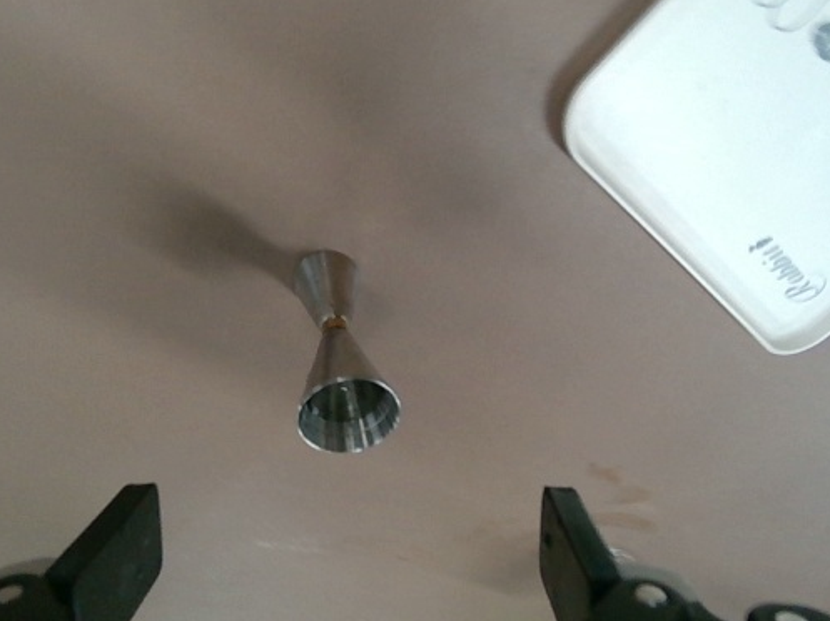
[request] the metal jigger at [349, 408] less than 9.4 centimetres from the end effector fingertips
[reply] no
